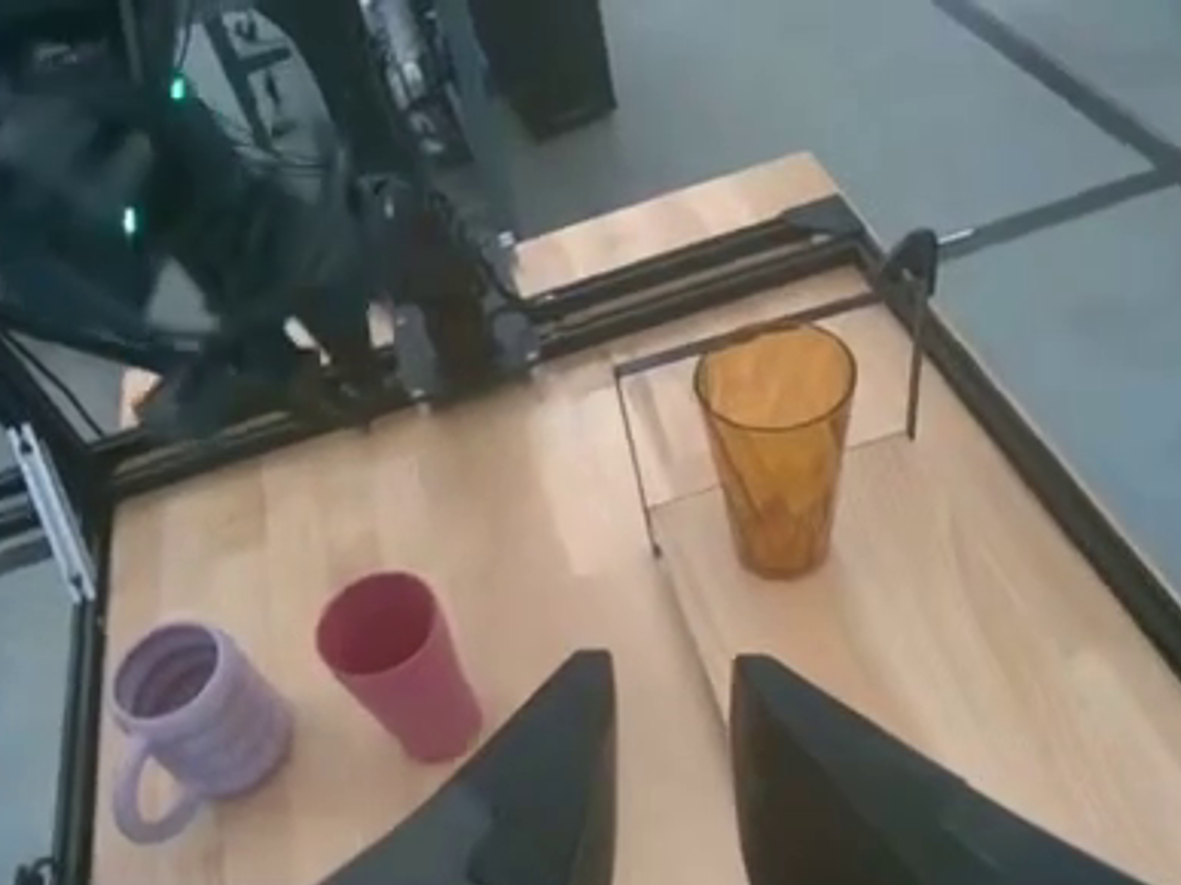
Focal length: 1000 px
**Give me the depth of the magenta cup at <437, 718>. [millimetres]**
about 629 mm

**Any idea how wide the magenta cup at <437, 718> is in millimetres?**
about 63 mm

